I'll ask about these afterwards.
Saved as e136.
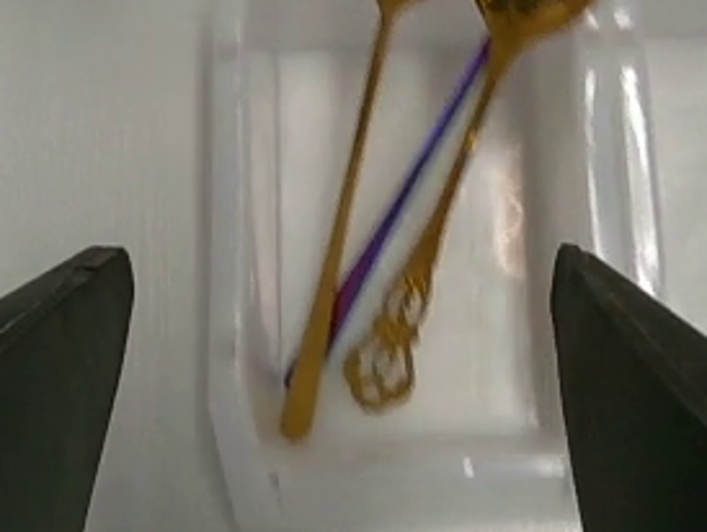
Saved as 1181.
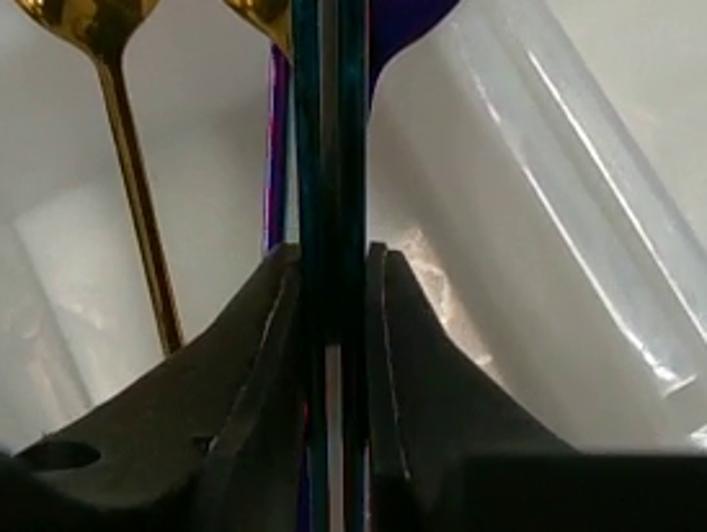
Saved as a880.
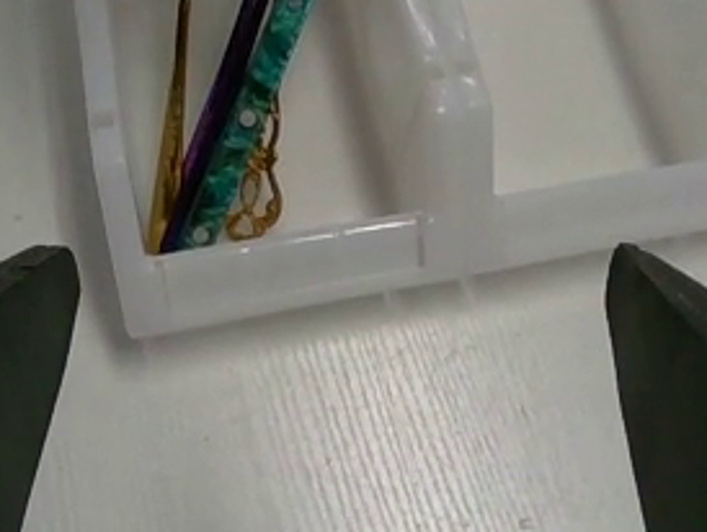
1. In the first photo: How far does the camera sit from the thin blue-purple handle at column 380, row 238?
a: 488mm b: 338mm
b
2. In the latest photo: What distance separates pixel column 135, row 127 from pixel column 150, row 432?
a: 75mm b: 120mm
b
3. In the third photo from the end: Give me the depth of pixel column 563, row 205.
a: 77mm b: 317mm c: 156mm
b
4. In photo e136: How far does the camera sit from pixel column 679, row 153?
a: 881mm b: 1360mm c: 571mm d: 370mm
d
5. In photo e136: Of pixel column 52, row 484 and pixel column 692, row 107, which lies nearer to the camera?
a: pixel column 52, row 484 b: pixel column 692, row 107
a
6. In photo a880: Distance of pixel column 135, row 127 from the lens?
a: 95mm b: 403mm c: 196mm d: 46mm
b
